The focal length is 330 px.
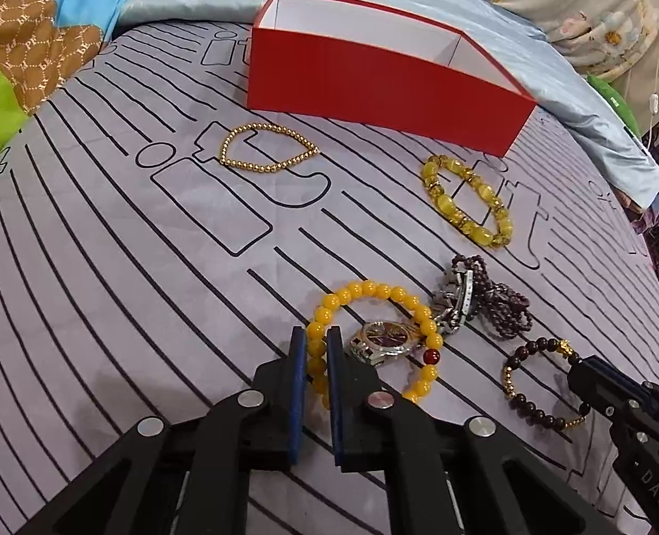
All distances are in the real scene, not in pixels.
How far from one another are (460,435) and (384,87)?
0.703ft

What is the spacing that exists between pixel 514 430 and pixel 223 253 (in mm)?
172

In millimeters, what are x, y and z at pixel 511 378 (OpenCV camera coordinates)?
(97, 60, 148)

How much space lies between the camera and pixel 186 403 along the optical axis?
113mm

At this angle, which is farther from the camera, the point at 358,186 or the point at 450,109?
the point at 450,109

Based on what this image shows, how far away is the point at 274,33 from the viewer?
0.540 ft

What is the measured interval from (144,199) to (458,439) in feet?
0.58

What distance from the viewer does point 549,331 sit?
169mm

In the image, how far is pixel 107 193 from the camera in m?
0.15

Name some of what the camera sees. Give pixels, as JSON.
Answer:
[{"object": "yellow bracelet", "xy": [371, 291]}]

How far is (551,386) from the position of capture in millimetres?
149

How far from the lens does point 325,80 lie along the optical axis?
0.20 metres

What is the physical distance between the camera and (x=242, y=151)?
0.19 metres

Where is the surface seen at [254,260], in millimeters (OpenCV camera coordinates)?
(-36, -3, 153)

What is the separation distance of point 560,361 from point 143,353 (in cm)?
22.5

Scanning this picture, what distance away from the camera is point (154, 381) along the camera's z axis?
114 millimetres

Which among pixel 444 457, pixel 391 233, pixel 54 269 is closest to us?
pixel 444 457

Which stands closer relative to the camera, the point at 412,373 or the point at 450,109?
the point at 412,373
